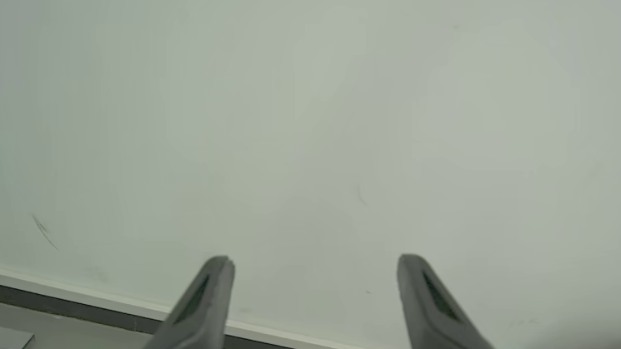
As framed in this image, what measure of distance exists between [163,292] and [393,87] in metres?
0.51

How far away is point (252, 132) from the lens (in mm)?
587

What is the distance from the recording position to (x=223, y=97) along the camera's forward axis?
1.875 ft

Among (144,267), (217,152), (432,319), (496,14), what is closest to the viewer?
(432,319)

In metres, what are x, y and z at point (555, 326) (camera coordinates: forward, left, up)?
(0.709, -0.451, -0.276)

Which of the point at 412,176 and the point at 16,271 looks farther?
the point at 16,271

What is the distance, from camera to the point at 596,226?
63.4cm

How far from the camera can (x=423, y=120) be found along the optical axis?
1.904 feet

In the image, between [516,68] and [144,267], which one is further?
[144,267]

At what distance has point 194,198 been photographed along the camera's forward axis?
2.048ft

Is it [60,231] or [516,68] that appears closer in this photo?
[516,68]

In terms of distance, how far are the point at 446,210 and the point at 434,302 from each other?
0.57 m

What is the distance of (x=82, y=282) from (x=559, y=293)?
0.83 metres

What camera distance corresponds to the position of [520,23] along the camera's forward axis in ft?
1.76

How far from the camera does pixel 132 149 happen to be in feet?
1.96

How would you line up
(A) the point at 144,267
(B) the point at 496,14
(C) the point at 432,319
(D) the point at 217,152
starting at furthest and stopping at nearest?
(A) the point at 144,267
(D) the point at 217,152
(B) the point at 496,14
(C) the point at 432,319

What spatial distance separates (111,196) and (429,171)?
1.590 ft

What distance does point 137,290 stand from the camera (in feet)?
2.25

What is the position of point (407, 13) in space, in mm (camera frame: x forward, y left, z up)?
(535, -119, 197)

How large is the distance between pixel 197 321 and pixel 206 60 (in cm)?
51.8

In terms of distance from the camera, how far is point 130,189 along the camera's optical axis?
0.62 metres

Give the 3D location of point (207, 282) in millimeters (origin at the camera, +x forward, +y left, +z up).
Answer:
(95, 25, -26)

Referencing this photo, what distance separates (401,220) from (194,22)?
1.315 feet
